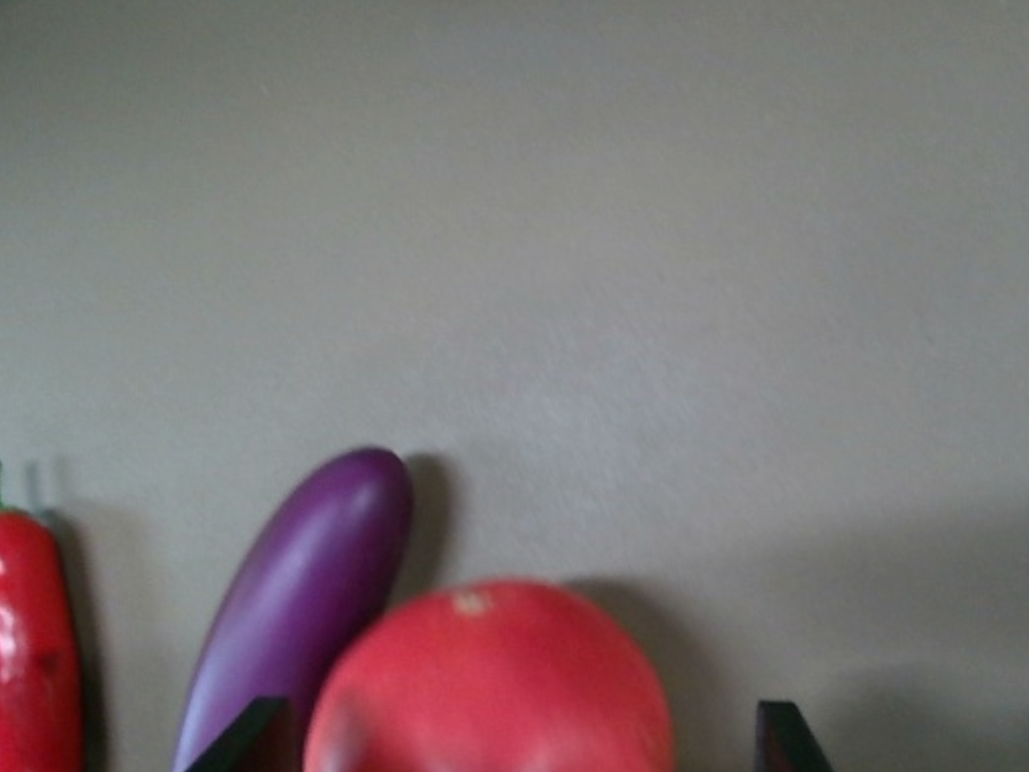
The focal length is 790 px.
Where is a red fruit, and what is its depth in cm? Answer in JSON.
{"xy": [491, 748], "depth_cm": 14.1}
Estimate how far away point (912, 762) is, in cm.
18.2
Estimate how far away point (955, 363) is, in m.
0.186
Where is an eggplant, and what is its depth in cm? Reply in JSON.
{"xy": [317, 576], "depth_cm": 19.2}
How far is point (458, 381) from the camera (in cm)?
22.4
